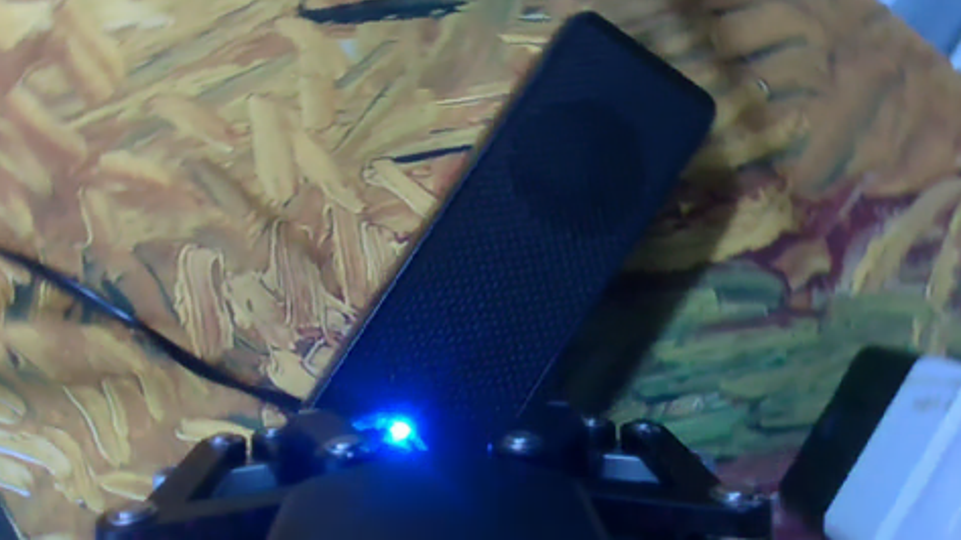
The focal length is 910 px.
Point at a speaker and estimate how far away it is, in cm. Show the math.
Pixel: (529, 238)
Edge pixels: (443, 203), (593, 303)
Apparent size = √((593 − 443)² + (303 − 203)²) = 180 px
Real size ≈ 5.7 cm
Depth = focal length × real size / apparent size = 910 × 5.7 / 180 = 28.8 cm
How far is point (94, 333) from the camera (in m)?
0.319
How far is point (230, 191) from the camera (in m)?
0.329
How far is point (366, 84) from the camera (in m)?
0.335
